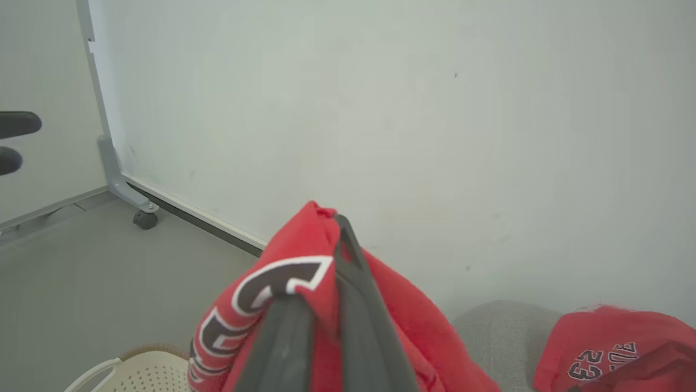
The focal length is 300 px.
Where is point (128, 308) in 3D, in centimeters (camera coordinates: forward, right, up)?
(65.7, -52.5, -26.7)

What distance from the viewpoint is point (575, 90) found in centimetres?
42.2

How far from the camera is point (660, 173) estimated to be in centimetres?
41.2

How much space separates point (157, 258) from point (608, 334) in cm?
95.1

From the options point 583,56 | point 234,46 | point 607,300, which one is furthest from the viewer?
point 234,46

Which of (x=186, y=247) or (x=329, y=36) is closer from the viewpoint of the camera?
(x=329, y=36)

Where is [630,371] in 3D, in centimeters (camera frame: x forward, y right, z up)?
(24.9, 26.1, -16.1)

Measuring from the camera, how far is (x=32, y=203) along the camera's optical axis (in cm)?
73.7

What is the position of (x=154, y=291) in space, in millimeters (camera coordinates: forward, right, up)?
(707, -491, -242)

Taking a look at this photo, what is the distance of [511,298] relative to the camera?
57.7 cm

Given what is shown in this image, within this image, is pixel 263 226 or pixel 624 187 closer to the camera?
pixel 624 187

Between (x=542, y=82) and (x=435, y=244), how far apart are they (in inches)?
12.98

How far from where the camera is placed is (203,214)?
88.1 centimetres

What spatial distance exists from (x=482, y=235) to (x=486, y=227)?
0.72 inches

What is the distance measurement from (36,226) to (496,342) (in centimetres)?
118.8

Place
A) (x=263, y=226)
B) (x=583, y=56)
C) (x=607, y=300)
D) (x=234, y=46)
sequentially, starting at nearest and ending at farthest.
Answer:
(x=583, y=56) < (x=607, y=300) < (x=234, y=46) < (x=263, y=226)

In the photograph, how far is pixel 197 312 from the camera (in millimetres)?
680

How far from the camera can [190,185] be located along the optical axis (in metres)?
0.87

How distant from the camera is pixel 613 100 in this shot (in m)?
0.41

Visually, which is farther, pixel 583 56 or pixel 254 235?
pixel 254 235

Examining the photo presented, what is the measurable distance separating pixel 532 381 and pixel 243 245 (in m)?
0.76

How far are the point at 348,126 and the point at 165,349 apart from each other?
1.704 ft

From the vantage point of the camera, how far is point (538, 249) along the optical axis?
0.52 meters
